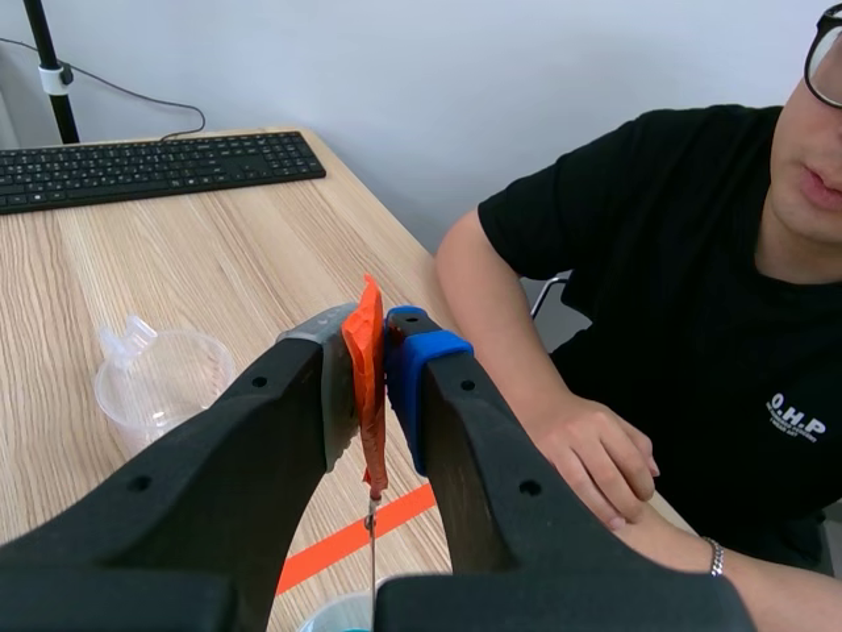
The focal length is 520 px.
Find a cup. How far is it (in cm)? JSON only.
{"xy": [159, 378], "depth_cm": 42.6}
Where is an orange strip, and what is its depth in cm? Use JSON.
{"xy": [311, 560], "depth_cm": 38.9}
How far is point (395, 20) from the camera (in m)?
0.752
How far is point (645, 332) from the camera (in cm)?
57.3
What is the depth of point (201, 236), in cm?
62.5
